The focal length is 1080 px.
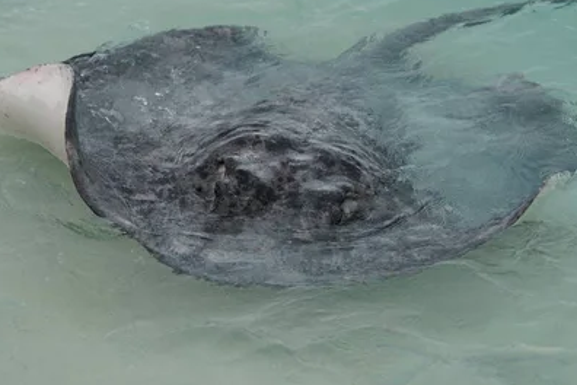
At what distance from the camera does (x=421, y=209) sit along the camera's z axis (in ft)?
14.3

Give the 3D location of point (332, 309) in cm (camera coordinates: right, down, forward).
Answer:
(18, 47, 436)

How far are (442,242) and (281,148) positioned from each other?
2.54 ft

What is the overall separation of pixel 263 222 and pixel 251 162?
0.29 metres

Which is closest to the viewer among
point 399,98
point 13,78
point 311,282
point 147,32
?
point 311,282

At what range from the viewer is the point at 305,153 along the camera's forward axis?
4368 millimetres

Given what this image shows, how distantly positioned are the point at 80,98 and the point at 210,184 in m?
1.05

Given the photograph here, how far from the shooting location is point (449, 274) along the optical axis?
180 inches

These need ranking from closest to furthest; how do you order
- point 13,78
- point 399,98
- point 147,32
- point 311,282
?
point 311,282 < point 13,78 < point 399,98 < point 147,32

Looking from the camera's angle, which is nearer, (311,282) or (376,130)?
(311,282)

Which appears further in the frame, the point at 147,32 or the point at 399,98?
the point at 147,32

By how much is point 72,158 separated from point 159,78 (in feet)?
4.46

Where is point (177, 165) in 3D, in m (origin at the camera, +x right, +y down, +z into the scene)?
(-0.47, -0.11, 4.48)

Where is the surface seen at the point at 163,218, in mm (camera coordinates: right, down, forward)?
(-474, 97, 4085)

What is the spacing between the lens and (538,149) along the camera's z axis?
5.01m

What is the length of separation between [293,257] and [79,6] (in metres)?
3.45

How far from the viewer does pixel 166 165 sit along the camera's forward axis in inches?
177

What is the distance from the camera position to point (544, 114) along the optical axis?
5319 mm

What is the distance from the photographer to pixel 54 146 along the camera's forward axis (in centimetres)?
455

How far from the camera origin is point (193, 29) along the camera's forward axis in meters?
5.75

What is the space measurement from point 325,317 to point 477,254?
30.0 inches

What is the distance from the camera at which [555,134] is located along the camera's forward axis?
5.17m

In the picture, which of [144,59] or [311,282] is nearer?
[311,282]
